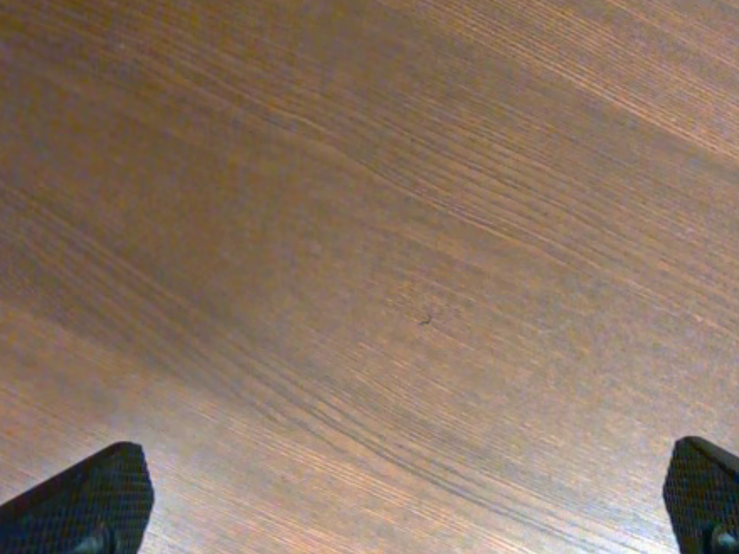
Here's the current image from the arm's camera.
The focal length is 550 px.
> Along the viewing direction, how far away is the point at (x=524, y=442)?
13.5 inches.
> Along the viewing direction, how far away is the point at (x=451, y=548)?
13.7 inches.
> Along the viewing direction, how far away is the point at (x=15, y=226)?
14.6 inches.
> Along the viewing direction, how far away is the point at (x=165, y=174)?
14.3 inches.
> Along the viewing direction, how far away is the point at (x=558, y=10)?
13.3 inches.
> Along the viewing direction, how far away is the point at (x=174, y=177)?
14.2 inches.
